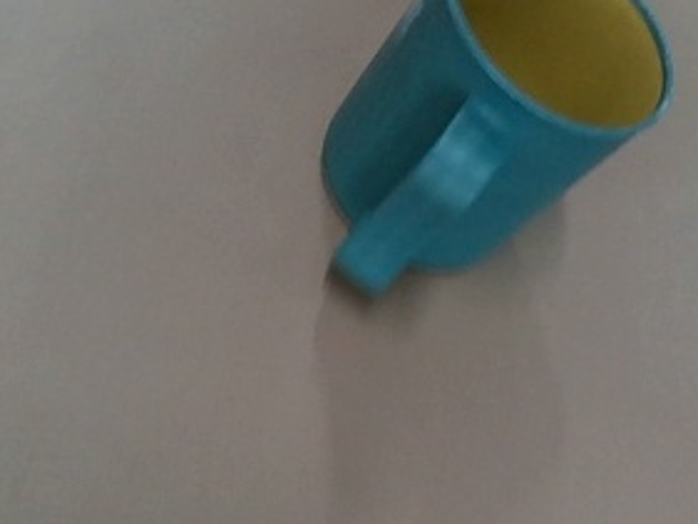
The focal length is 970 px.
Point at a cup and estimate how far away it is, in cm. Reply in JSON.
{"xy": [426, 175], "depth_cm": 26.0}
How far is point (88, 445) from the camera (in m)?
0.251
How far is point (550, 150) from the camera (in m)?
0.259
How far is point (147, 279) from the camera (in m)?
0.282
